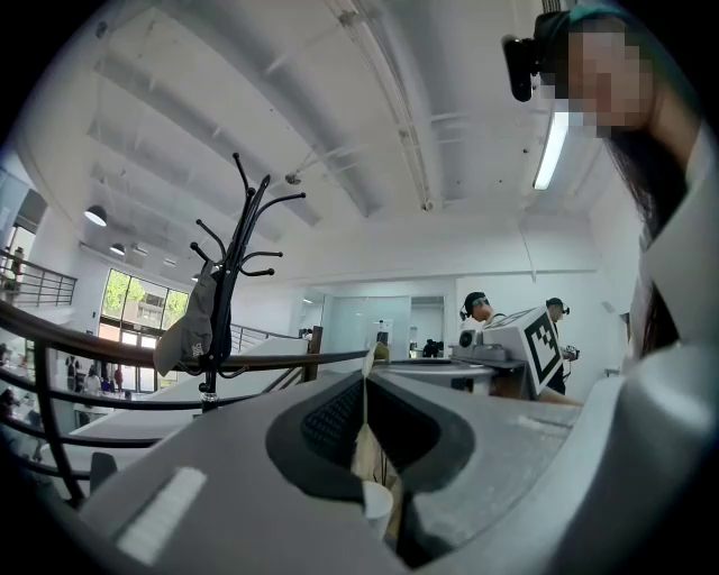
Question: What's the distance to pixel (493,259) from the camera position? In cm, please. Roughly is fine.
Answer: Measured from the camera, pixel (493,259) is 217 centimetres away.

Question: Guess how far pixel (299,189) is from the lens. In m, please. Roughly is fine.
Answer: From the lens, pixel (299,189) is about 2.77 metres away.

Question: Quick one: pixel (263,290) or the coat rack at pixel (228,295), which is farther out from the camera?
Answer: Of the coat rack at pixel (228,295) and pixel (263,290), the one farther from the camera is pixel (263,290).

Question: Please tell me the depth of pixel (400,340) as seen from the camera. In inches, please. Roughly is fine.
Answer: The camera sees pixel (400,340) at a depth of 173 inches.

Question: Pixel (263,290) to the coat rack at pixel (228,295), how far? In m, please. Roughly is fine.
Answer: As the crow flies, pixel (263,290) to the coat rack at pixel (228,295) is 4.79 metres.

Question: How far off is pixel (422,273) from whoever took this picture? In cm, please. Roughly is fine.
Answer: Along the camera's viewing axis, pixel (422,273) is 263 centimetres out.

